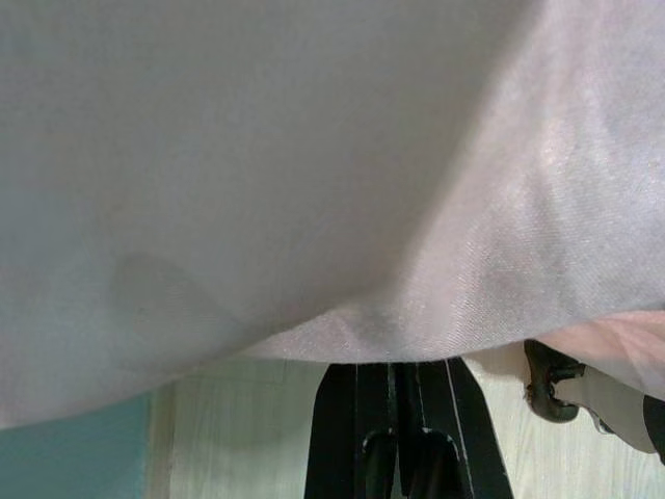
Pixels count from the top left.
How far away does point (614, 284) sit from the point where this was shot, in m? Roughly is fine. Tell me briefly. From the viewpoint of this photo, point (614, 284) is 0.06 m away.
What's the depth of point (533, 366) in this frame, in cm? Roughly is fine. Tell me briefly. Measured from the camera, point (533, 366) is 59 cm away.
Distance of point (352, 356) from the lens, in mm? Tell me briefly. Looking through the camera, point (352, 356) is about 67 mm away.
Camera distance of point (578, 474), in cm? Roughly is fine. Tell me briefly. From where the picture was taken, point (578, 474) is about 60 cm away.
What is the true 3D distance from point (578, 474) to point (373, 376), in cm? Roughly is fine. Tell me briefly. Taking depth into account, point (578, 474) and point (373, 376) are 69 cm apart.
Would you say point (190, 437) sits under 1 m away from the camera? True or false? True.
